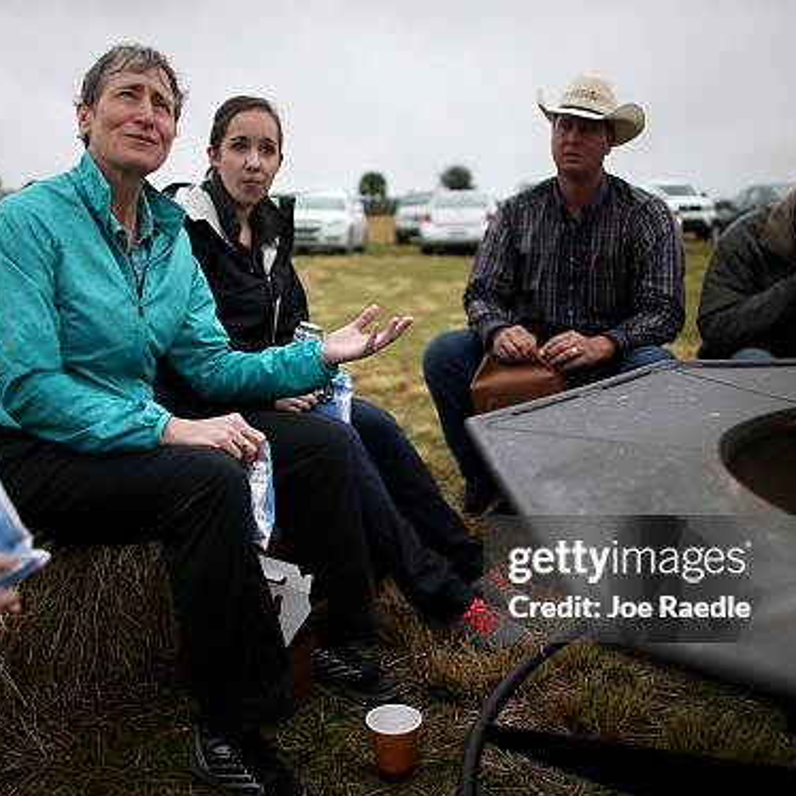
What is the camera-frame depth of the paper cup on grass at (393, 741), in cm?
189.0
